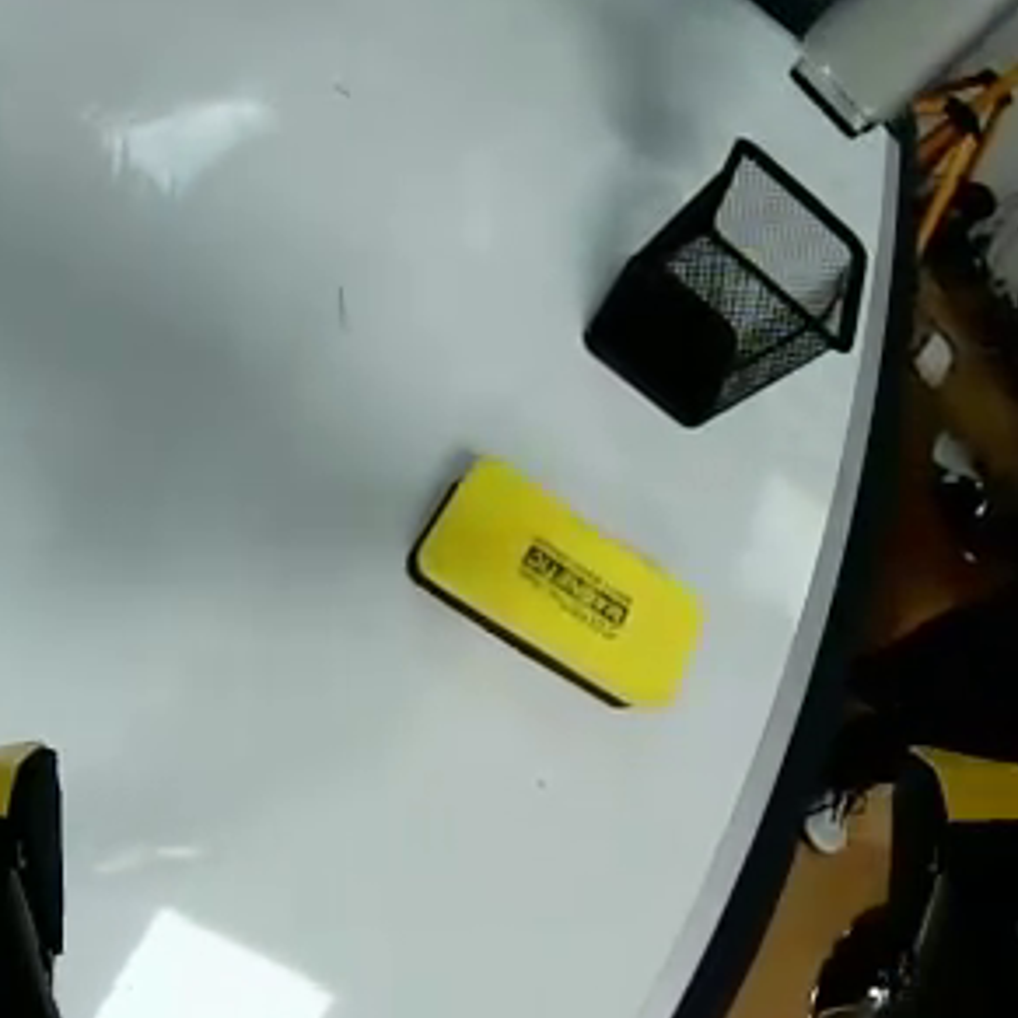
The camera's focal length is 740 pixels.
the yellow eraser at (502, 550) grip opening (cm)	5.1
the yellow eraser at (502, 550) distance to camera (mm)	262
